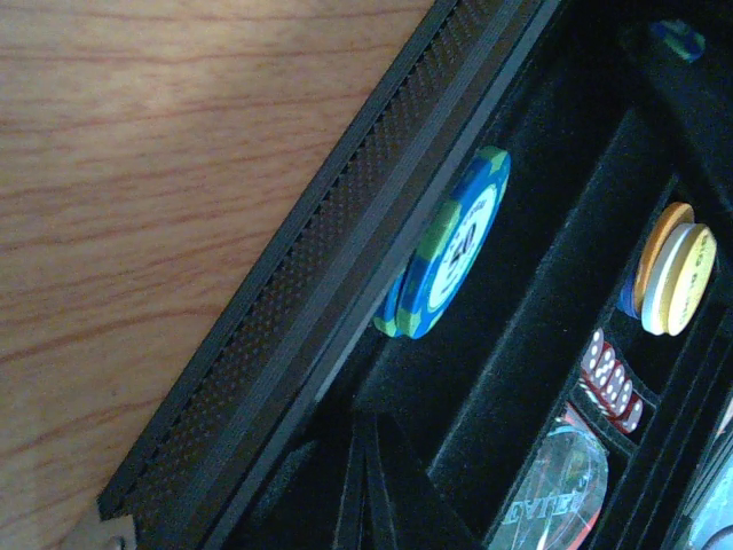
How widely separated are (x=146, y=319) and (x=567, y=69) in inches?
4.43

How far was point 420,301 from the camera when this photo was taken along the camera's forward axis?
0.080m

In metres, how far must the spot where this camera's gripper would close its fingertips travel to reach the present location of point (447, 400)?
0.028

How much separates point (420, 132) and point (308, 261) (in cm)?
2.7

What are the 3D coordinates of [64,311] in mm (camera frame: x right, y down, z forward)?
(-45, 5, 67)

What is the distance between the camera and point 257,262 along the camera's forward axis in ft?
0.276

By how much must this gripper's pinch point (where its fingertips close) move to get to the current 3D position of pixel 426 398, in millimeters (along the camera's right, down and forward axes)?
(15, -5, 15)

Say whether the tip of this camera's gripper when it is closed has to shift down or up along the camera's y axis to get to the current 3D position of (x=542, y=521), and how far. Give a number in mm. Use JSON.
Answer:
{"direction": "down", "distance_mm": 42}

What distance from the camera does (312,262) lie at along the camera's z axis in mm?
71

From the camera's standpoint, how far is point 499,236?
0.375 ft

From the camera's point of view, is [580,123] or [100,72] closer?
[100,72]

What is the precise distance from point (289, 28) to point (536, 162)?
6.9 cm

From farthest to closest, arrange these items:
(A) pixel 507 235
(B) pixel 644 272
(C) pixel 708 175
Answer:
(B) pixel 644 272
(A) pixel 507 235
(C) pixel 708 175

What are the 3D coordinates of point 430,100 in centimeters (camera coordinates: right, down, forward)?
(1.1, -3.0, 7.5)

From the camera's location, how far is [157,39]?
0.066 metres

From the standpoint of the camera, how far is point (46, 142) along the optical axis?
60mm

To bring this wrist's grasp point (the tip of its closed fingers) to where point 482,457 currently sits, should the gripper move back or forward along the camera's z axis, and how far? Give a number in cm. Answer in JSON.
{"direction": "forward", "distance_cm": 2.3}

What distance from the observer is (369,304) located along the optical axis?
0.062 m

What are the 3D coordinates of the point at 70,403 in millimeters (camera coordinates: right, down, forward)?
(-46, 20, 70)

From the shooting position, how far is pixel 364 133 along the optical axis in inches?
3.38

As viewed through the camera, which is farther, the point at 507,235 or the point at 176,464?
the point at 507,235

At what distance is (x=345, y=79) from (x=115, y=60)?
41mm

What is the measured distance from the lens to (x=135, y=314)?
0.240 feet

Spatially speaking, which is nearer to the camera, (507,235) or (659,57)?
(659,57)

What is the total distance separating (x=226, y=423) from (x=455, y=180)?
0.160 feet

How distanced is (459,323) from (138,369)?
0.235 feet

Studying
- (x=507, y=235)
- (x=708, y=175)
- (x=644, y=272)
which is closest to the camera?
(x=708, y=175)
